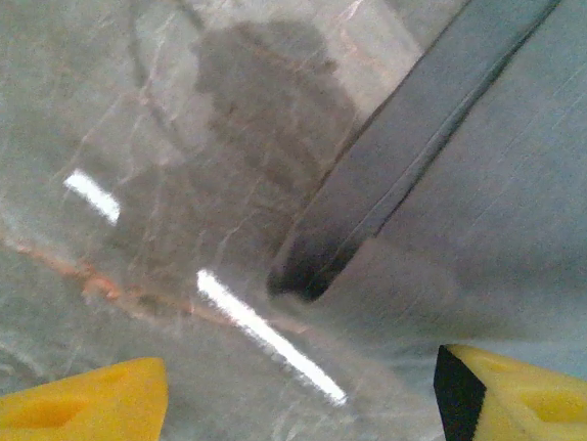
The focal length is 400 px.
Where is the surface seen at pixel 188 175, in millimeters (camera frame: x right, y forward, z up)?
(-25, 97, 11)

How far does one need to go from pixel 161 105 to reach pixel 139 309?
5.4 centimetres

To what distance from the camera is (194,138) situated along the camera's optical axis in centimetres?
9.4

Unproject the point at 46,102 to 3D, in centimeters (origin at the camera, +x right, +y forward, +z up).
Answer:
(-5.5, 8.9, 2.6)

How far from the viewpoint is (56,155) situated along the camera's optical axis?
0.093 metres

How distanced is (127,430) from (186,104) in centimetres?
6.8

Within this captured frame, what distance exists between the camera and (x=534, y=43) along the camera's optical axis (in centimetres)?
9.3

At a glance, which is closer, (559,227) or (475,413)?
(475,413)

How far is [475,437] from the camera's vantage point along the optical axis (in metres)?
0.075

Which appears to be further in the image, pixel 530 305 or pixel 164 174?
pixel 530 305

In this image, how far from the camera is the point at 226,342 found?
11.3 centimetres

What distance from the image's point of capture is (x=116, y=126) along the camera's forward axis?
9.2 centimetres

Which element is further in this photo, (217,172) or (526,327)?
(526,327)

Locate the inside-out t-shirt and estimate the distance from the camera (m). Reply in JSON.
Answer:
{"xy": [525, 207], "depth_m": 0.107}

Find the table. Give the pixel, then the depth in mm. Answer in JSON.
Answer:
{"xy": [127, 125], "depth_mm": 92}

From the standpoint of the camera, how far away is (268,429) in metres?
0.125

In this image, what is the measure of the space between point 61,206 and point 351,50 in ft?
0.256

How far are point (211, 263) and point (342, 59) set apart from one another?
60 millimetres

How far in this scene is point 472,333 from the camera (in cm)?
11.8
